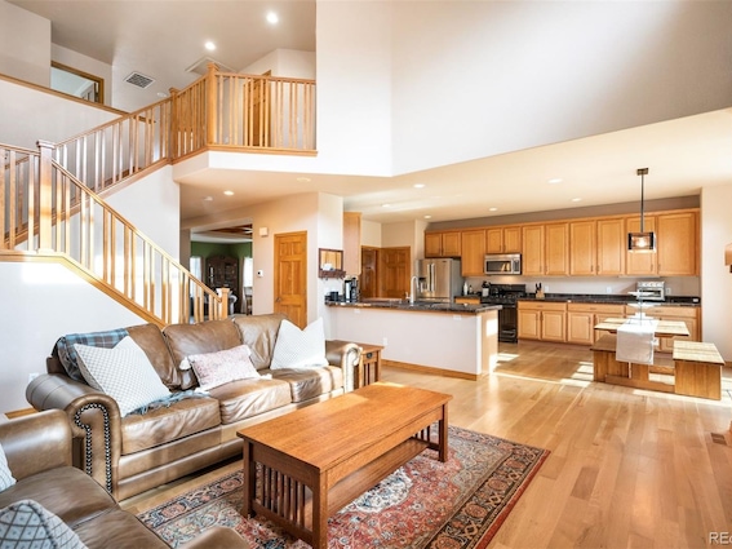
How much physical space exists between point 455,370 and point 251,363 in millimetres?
2659

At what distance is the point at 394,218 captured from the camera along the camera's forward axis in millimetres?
8419

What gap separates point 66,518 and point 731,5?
4965 mm

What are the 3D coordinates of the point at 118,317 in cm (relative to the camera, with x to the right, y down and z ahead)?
(-255, 44, 400)

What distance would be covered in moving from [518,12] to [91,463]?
499 centimetres

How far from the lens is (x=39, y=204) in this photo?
3.57m

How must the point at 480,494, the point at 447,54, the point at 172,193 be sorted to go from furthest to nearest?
the point at 172,193 → the point at 447,54 → the point at 480,494

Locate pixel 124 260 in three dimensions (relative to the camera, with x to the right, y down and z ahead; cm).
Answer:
(-259, -15, 416)

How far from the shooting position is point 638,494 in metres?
2.14

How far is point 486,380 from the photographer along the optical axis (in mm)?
4587

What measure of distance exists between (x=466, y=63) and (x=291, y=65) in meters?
3.27

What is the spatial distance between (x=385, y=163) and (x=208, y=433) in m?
3.56

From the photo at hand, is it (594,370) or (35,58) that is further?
(35,58)

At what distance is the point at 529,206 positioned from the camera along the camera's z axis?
678 centimetres

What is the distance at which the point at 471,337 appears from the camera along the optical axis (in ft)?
15.2

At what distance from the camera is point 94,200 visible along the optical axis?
402 centimetres

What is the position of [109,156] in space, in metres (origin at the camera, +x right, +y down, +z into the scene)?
(-3.77, -1.73, 5.71)

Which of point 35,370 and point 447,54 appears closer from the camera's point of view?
point 35,370

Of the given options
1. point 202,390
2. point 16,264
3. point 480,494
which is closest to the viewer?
point 480,494

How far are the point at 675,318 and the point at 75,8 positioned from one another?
32.8ft

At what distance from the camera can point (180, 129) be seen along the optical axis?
5.25 meters

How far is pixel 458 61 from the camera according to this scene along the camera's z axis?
4174 millimetres

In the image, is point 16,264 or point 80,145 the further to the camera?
point 80,145
